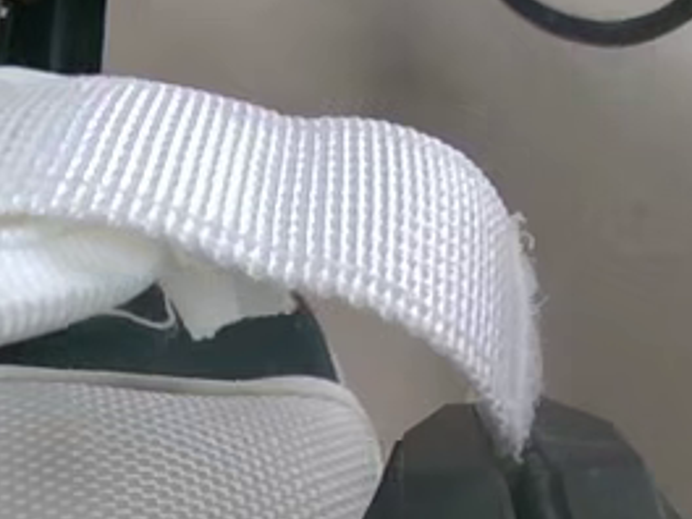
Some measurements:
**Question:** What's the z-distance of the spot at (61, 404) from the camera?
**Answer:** 110 mm

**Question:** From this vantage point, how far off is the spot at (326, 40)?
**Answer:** 283 mm

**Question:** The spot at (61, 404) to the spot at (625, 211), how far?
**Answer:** 194 mm

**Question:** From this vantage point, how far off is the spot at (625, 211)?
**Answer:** 273 mm

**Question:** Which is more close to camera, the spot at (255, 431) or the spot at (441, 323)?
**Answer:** The spot at (441, 323)

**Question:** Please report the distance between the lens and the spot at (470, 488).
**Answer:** 71 mm

